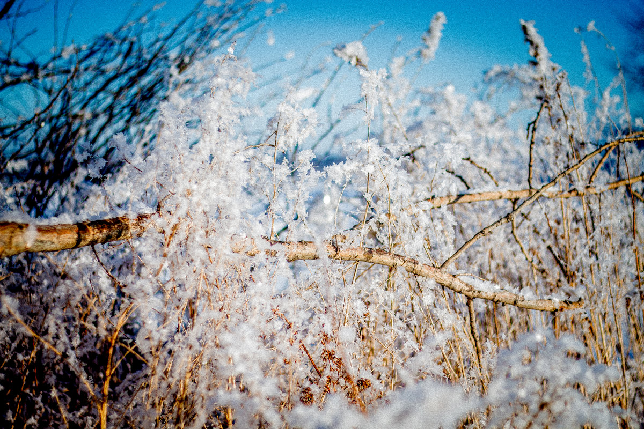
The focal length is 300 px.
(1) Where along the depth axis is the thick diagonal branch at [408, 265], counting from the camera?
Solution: 0.433 metres.
